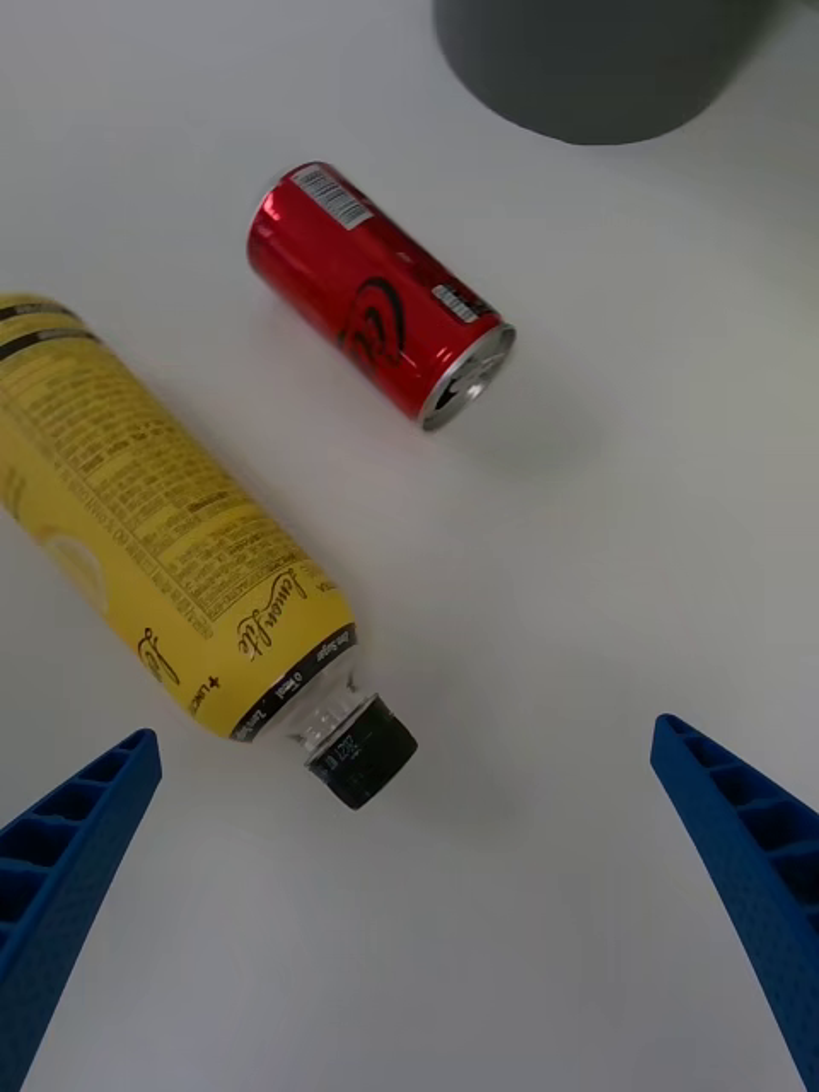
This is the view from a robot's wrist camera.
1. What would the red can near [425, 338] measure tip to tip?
about 11.1 cm
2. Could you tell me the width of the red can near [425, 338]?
about 4.6 cm
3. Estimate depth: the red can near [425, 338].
about 23.5 cm
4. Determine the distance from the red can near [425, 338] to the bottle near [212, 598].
about 11.5 cm
